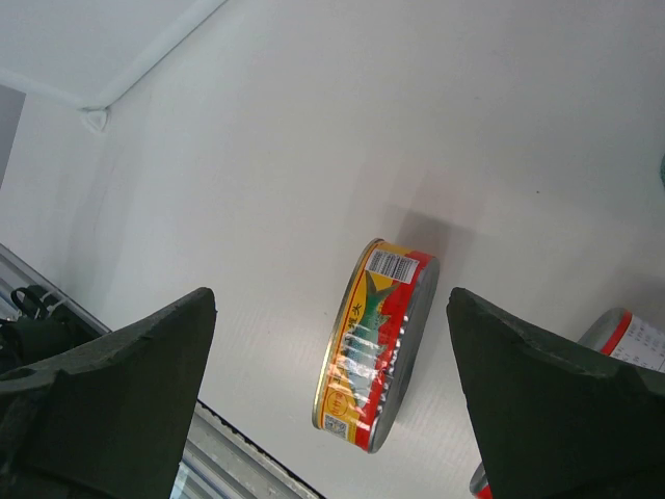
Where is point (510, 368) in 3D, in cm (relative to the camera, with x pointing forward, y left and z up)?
(9.5, -4.1, -2.8)

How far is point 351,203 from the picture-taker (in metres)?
0.34

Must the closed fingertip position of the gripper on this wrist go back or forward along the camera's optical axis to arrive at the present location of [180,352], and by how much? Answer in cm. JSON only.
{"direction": "back", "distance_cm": 3.4}

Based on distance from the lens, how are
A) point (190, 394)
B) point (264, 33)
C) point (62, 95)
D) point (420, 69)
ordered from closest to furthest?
point (190, 394), point (420, 69), point (264, 33), point (62, 95)

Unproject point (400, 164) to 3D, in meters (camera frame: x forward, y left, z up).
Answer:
(0.323, -0.051, 0.067)

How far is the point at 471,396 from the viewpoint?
123 millimetres

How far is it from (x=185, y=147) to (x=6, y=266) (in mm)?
343

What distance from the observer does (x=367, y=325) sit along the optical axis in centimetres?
25.5

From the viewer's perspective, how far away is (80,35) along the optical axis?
37.7cm

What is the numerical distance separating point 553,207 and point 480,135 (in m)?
0.07

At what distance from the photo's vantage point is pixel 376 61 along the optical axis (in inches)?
13.20

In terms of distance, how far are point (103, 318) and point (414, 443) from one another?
370 millimetres

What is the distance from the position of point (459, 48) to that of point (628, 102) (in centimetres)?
12.1

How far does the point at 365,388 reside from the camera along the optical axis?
255 millimetres

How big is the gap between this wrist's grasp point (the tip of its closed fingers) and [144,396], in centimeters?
7.2

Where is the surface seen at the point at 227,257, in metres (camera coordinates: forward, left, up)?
(0.392, 0.105, -0.008)

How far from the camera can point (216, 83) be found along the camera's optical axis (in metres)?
0.41

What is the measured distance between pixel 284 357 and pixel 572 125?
287mm

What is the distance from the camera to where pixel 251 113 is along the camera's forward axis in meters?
0.39

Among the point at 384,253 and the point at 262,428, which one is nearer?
the point at 384,253

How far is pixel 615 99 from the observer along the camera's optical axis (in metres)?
0.26

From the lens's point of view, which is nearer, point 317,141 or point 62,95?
point 317,141

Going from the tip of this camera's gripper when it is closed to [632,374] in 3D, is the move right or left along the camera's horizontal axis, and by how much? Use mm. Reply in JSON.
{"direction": "right", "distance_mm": 54}

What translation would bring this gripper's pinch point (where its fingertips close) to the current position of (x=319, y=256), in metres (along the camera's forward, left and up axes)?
(0.200, 0.012, 0.011)

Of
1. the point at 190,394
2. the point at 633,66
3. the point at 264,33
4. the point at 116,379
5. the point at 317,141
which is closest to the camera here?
the point at 116,379

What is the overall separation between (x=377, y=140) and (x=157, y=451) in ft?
0.92

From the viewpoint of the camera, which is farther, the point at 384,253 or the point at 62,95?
the point at 62,95
